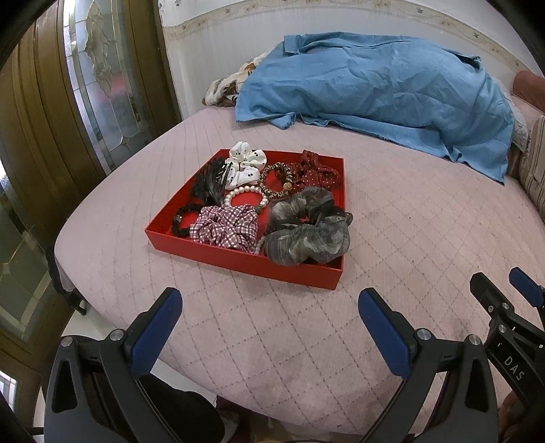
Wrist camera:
[request] How far is the point at (366, 241) from me, looking through this camera in mm?
[reply] 251 millimeters
[request] Which of these is closer to the viewer: the point at (293, 233) or the point at (228, 78)?
[reply] the point at (293, 233)
[request] Say the depth of the point at (160, 189). (in mm)
[reply] 373 millimeters
[request] Is the point at (236, 73) nearer to the camera than the point at (260, 116), or the other way round?
[reply] the point at (260, 116)
[request] Could you estimate how far the point at (341, 117) is from the camera in mm?
[reply] 543 millimeters
[request] Can you measure the point at (341, 117) to the point at (293, 233) in mm?
[reply] 530 millimeters
